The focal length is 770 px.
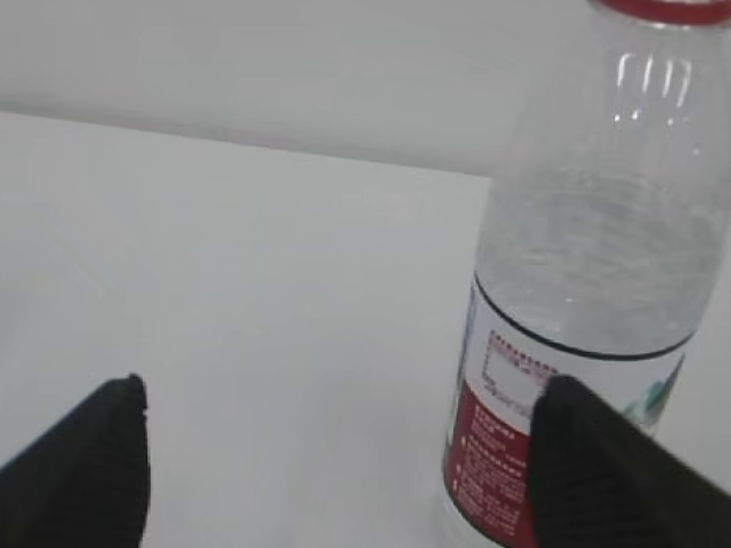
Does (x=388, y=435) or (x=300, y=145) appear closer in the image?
(x=388, y=435)

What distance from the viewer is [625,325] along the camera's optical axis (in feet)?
0.650

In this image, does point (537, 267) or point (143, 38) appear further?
point (143, 38)

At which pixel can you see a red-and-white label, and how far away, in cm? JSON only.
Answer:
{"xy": [493, 448], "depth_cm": 23.7}

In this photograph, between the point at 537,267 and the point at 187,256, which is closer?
the point at 537,267

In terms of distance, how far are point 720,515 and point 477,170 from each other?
1.526ft

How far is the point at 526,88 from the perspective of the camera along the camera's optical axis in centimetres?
49.4

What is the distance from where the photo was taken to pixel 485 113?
0.508 m

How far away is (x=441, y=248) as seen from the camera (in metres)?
0.443

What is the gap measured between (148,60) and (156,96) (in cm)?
2.7

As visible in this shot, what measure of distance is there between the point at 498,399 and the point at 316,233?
9.46 inches

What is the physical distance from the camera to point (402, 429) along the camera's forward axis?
0.336 m

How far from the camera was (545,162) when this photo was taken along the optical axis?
0.194m

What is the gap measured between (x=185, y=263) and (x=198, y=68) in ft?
0.566

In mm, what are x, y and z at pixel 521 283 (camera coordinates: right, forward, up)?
(41, 204, -2)

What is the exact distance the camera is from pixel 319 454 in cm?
32.2

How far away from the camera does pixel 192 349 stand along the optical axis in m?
0.367

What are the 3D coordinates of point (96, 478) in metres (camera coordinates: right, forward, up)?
(-0.033, 0.096, -0.025)
